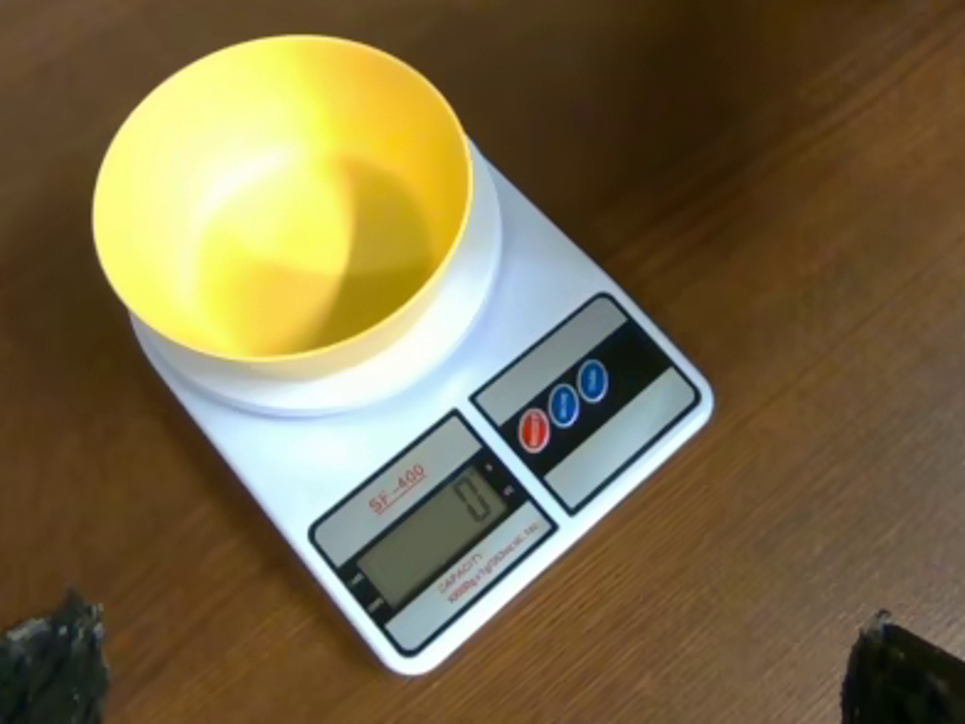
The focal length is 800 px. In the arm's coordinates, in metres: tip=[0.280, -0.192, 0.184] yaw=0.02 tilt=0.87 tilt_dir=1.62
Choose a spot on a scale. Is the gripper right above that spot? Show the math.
Scale: pixel (434, 525)
Going straight down, the gripper lands at: (503, 702)
Offset right in the picture ≈ -0.024 m
Offset up in the picture ≈ 0.056 m
Picture right, in the arm's axes = (cos(yaw), sin(yaw)) = (cos(0.02), sin(0.02)) = (1.000, 0.020)
Picture up, in the arm's axes = (-sin(yaw), cos(yaw)) = (-0.020, 1.000)
Move = offset right · picture right + offset up · picture up = -0.024 · (1.000, 0.020) + 0.056 · (-0.020, 1.000) = (-0.025, 0.056) m
Target = tip + move = (0.280, -0.192) + (-0.025, 0.056) = (0.255, -0.136) m
Distance to move = √((-0.025)² + 0.056²) = 0.061 m
Lined up (within 0.02 m)? 0.061 ≥ 0.02, so no
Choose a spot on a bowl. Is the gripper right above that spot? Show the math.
Bowl: pixel (284, 205)
Going straight down, the gripper lands at: (503, 702)
Offset right in the picture ≈ -0.082 m
Offset up in the picture ≈ 0.171 m
Picture right, in the arm's axes = (cos(yaw), sin(yaw)) = (cos(0.02), sin(0.02)) = (1.000, 0.020)
Picture up, in the arm's axes = (-sin(yaw), cos(yaw)) = (-0.020, 1.000)
Move = offset right · picture right + offset up · picture up = -0.082 · (1.000, 0.020) + 0.171 · (-0.020, 1.000) = (-0.085, 0.169) m
Target = tip + move = (0.280, -0.192) + (-0.085, 0.169) = (0.195, -0.023) m
Distance to move = √((-0.085)² + 0.169²) = 0.189 m
Lined up (within 0.02 m)? 0.189 ≥ 0.02, so no
